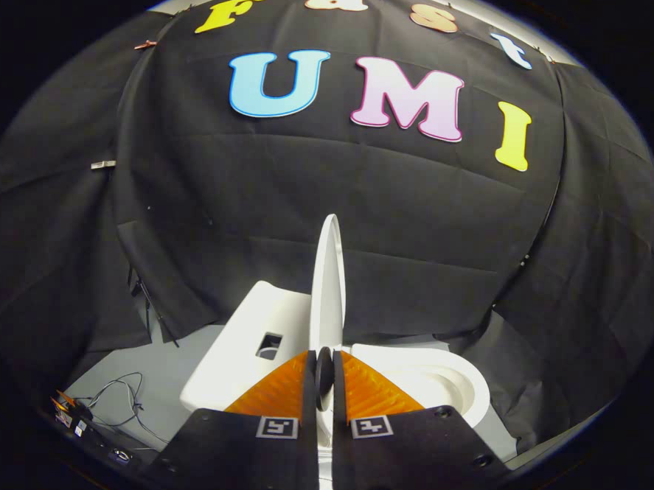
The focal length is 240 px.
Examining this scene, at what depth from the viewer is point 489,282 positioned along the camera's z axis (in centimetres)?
88.3

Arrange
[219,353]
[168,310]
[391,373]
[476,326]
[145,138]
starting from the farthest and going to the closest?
[476,326] → [168,310] → [145,138] → [391,373] → [219,353]

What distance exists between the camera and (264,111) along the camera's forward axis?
0.645m

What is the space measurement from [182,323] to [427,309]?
1157mm

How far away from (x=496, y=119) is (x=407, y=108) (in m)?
0.366

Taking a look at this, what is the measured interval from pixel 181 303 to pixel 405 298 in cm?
101.9

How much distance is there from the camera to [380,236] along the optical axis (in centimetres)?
82.5

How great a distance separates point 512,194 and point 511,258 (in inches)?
13.23

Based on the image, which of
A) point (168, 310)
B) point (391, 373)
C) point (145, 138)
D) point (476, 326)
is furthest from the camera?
point (476, 326)

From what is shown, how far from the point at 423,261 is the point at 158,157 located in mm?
1161

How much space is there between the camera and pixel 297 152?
709 millimetres

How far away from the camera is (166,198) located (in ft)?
2.560

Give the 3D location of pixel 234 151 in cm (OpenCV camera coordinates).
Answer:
(-31.7, -37.0, 70.9)

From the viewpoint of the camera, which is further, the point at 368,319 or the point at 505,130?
the point at 368,319

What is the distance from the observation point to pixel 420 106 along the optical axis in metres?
0.602

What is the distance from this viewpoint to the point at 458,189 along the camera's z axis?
0.718m

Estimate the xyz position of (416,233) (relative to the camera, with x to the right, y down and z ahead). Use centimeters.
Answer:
(32.2, -4.7, 80.9)

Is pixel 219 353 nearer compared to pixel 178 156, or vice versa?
pixel 219 353

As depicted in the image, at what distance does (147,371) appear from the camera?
646mm

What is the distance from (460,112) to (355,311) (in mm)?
1005

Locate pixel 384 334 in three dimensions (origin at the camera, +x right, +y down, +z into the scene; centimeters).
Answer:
(28.4, 50.7, 106.9)

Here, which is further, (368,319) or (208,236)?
(368,319)

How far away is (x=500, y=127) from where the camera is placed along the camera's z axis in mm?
583
